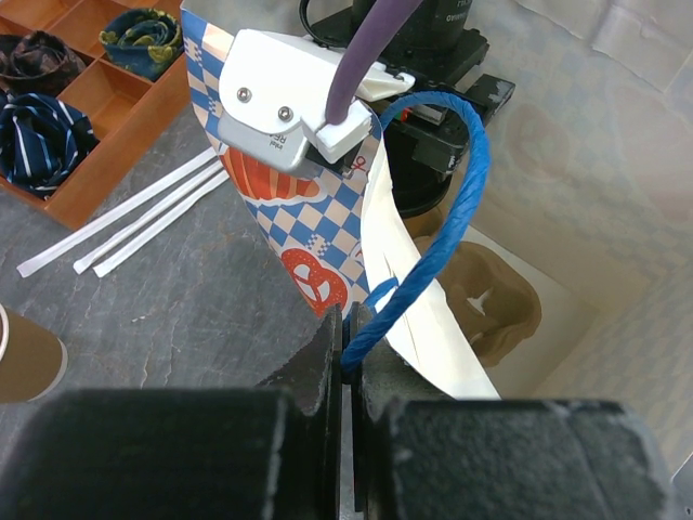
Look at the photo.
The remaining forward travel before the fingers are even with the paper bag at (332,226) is 6.1cm.
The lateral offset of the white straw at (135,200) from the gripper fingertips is 23.2cm to the left.
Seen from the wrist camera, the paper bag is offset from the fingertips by 0.8cm to the left.
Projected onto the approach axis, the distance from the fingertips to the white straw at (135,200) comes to 26.0cm.
